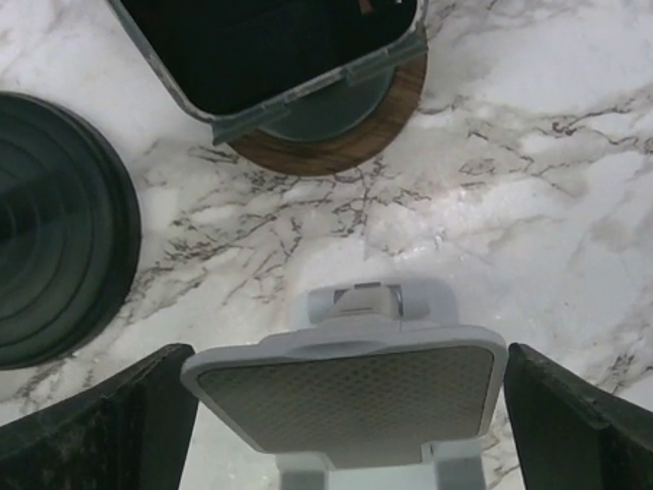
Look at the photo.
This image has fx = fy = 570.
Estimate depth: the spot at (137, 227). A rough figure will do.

24 centimeters.

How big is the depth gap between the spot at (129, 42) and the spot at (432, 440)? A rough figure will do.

9 centimeters.

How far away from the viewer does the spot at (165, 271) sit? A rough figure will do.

24 centimeters.

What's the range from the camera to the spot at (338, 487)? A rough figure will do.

22 centimeters.

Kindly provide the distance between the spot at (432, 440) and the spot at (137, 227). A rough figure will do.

15 centimeters.

